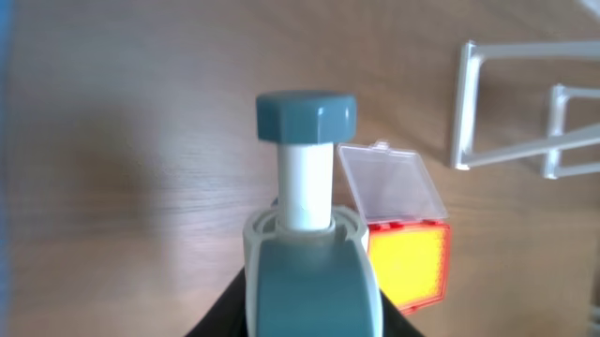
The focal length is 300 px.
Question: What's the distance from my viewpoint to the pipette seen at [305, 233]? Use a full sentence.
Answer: The pipette seen at [305, 233] lies at roughly 80mm from the camera.

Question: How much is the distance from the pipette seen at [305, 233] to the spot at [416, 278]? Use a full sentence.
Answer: Measured point to point, the pipette seen at [305, 233] and the spot at [416, 278] are 289mm apart.

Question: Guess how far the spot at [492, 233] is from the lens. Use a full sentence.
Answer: Looking through the camera, the spot at [492, 233] is about 517mm away.

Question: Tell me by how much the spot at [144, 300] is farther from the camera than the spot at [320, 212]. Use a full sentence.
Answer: Along the optical axis, the spot at [144, 300] is offset behind the spot at [320, 212] by 157mm.

